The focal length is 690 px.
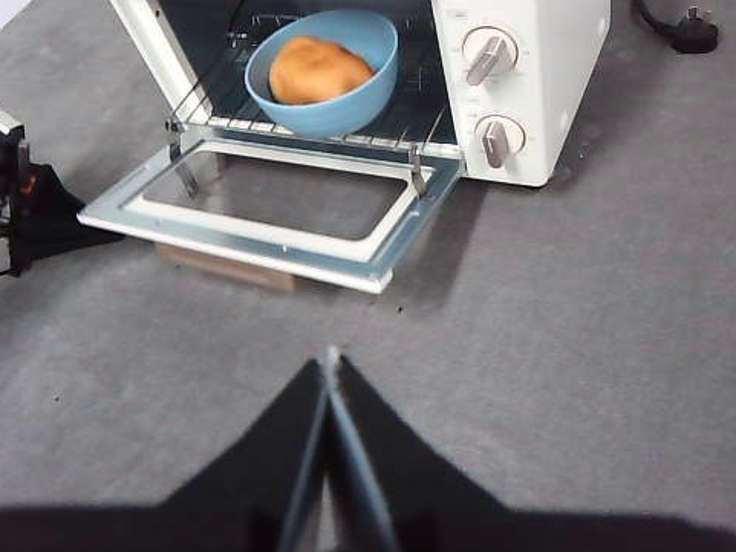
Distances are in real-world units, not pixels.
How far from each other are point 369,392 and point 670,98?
58.1cm

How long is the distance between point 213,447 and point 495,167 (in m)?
0.29

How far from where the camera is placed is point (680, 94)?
0.60 m

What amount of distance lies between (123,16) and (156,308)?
0.831ft

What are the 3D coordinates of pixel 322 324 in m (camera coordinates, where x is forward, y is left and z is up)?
(0.540, 0.036, -0.038)

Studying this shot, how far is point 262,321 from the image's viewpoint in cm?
55.5

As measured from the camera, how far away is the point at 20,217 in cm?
57.1

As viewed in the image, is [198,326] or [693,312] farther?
[198,326]

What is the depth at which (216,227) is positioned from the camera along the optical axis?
0.55 m

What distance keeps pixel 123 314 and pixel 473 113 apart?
13.39 inches

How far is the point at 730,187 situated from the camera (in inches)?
20.99

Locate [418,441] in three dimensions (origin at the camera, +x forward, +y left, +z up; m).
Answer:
(0.099, -0.007, -0.023)

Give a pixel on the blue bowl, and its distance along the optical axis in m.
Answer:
[334, 118], 0.499 m

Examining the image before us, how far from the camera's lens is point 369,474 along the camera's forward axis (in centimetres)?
8.8

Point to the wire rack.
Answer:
(361, 141)

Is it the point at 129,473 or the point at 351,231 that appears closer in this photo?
the point at 129,473

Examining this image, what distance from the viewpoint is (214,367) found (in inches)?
21.20

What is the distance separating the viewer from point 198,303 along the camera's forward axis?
582 millimetres

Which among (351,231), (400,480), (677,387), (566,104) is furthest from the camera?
(351,231)
